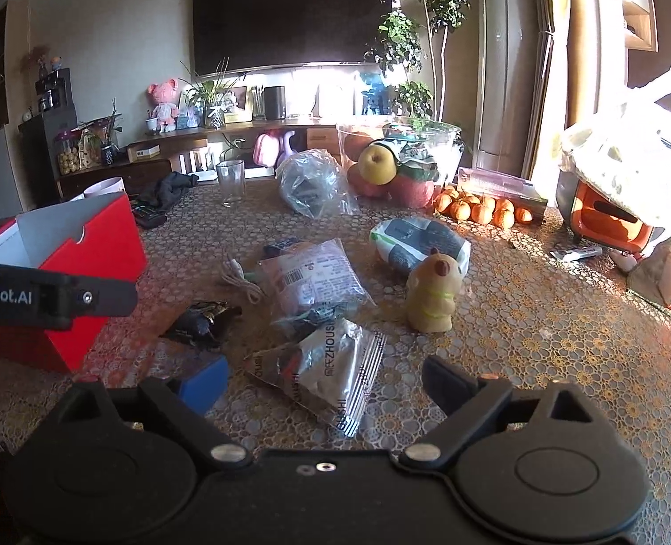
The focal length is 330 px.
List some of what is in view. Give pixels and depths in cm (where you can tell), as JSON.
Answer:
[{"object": "orange appliance", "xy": [609, 223]}, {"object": "green-white bag", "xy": [418, 243], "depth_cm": 37.8}, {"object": "silver packet", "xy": [330, 369], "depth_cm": 22.7}]

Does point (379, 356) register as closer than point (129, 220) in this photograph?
Yes

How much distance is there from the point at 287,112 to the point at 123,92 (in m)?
1.275

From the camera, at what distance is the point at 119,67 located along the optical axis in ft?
5.412

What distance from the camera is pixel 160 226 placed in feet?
1.717

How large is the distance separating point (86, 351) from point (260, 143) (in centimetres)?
166.1

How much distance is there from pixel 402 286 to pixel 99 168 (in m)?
2.308

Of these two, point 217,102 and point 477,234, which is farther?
point 217,102

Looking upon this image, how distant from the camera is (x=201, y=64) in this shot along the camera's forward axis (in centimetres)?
162.8

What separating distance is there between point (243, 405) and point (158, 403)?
0.594ft

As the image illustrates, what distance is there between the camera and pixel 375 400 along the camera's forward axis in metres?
0.238

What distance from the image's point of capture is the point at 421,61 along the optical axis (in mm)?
1453

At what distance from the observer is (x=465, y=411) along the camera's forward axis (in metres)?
0.071

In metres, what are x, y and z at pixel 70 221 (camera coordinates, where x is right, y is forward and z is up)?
(-0.386, 0.363, 0.077)

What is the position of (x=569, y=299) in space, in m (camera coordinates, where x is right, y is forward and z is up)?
(0.298, 0.342, -0.032)

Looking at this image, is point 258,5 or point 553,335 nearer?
point 553,335

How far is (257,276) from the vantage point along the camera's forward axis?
37.0cm

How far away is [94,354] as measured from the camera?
264 mm
